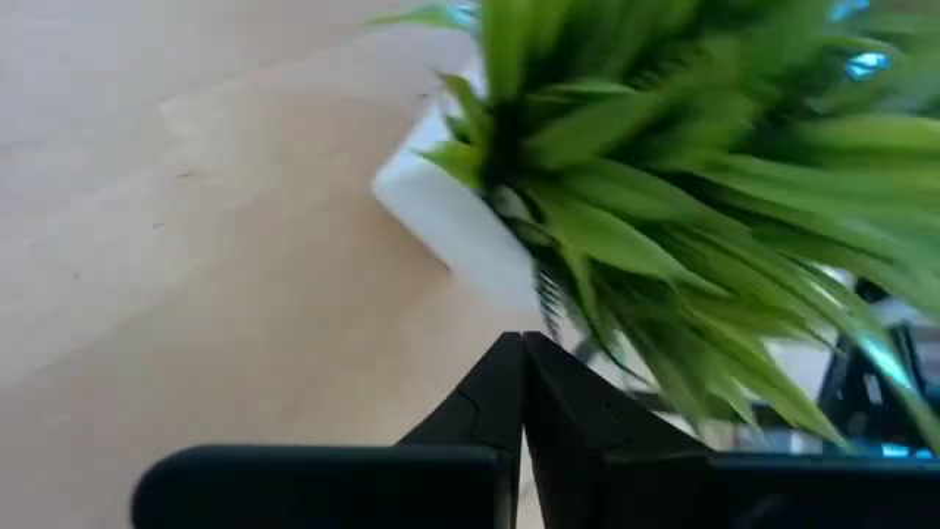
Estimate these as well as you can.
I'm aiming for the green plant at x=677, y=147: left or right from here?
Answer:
right
